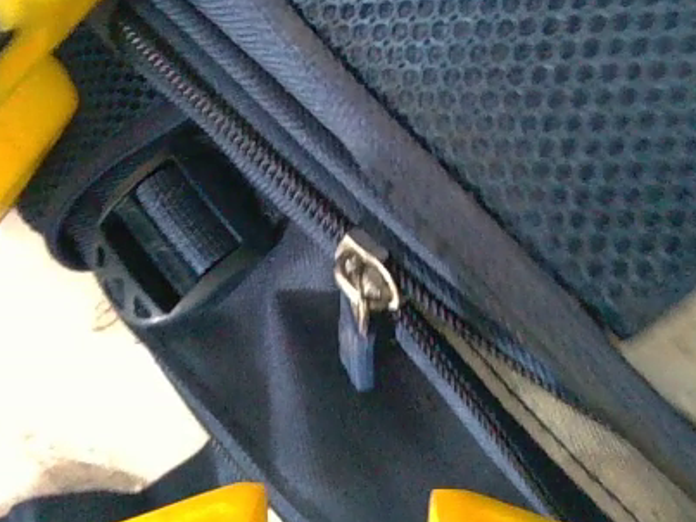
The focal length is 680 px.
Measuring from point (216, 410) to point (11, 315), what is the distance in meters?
0.088

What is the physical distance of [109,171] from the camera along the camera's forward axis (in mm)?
151

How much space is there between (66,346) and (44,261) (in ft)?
0.084

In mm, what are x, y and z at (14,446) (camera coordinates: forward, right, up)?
(196, -97, -54)

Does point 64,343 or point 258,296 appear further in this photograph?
point 64,343

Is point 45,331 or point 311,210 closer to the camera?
point 311,210

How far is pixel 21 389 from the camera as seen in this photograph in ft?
0.644

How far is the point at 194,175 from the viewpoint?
5.64 inches

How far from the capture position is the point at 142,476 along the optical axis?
183mm

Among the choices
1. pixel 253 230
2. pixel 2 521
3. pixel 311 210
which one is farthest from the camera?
pixel 2 521

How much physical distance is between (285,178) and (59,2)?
0.040m

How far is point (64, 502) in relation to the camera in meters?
0.178

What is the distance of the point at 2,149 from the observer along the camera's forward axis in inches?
6.10

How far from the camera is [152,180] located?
14.5 centimetres

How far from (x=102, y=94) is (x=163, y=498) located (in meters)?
0.104

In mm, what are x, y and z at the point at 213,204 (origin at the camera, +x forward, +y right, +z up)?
(142, -28, 12)

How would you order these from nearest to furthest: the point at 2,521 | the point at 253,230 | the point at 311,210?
the point at 311,210 → the point at 253,230 → the point at 2,521

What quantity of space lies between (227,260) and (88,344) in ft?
0.237

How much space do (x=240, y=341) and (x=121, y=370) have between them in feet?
0.182

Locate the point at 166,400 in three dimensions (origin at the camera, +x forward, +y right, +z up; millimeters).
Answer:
(182, -48, -37)

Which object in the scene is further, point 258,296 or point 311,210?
point 258,296

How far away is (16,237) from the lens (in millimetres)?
199

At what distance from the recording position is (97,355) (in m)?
0.189
